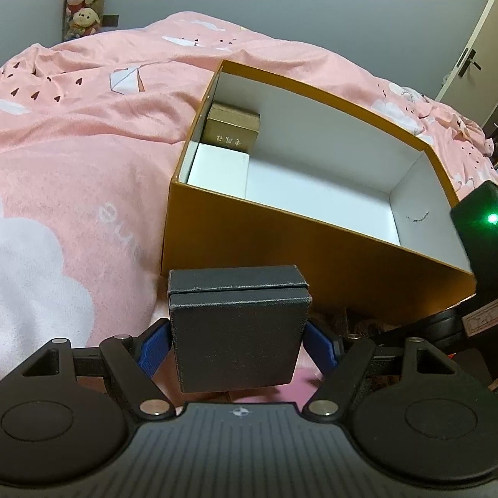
(1) Out of the flat white box near (218,168) and the black hinged case, which is closer in?
Solution: the black hinged case
(2) Find the true width of the black hinged case. I need it in mm.
Solution: 65 millimeters
(3) Depth comparison between the small gold box near (232,128) and the big orange storage box near (316,245): which is farther?
Solution: the small gold box
(4) Find the distance between the pink bedspread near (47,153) and the camera. I need it in mm.
Solution: 175 millimeters
